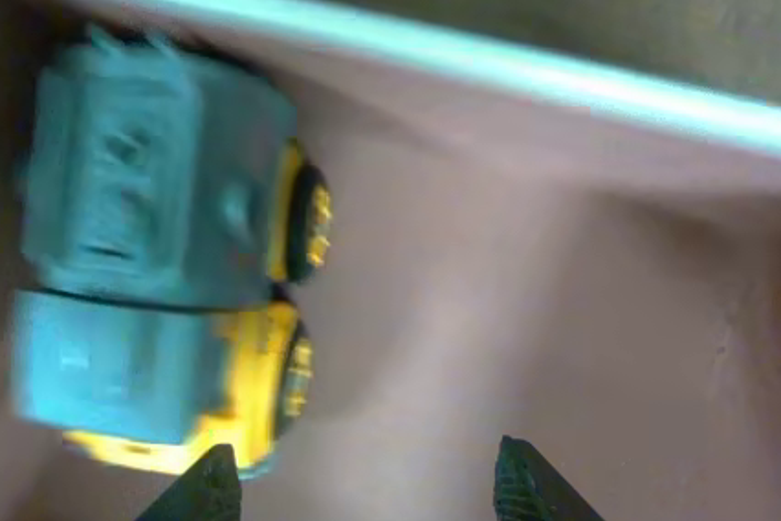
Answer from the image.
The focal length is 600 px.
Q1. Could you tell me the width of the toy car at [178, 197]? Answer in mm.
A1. 63 mm.

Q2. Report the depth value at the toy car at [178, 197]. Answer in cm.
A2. 11.3 cm.

